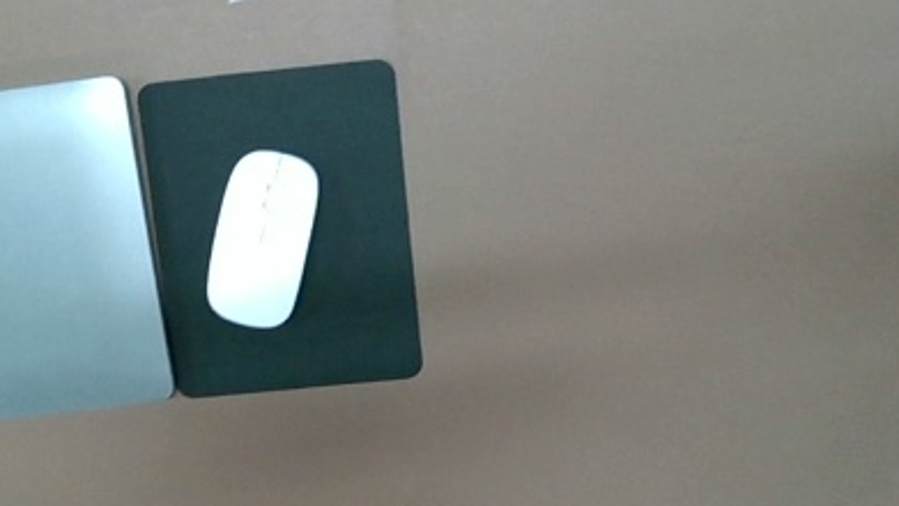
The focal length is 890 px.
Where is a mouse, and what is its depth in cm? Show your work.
Location: (263, 238)
Edges: (243, 326), (280, 153)
Apparent span = sqrt((280 - 243)**2 + (326 - 153)**2) = 177 px
Real span ~ 11.3 cm
Depth = focal length * real span / apparent span = 890 * 11.3 / 177 = 56.8 cm
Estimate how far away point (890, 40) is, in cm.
55.2
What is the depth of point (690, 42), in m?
0.553
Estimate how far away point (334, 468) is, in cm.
60.1
